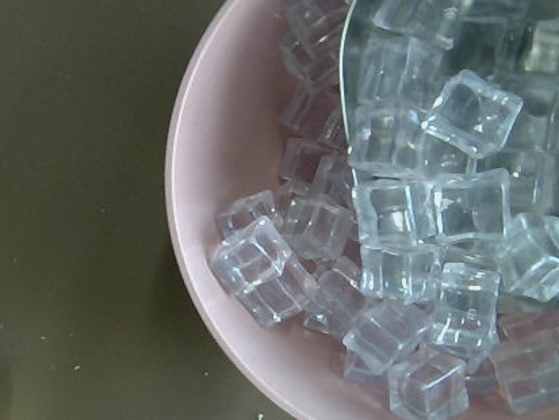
Q1. Please tell me the depth of the point at (161,329) as seen from the camera. Spell it out.
A1. Three hundred seventeen millimetres.

Q2. What is the distance between the camera and the point at (481,18)? Spell it out.
A2. Two hundred thirty-two millimetres.

Q3. is the point at (95,209) behind the point at (425,403) depth-wise
A3. Yes.

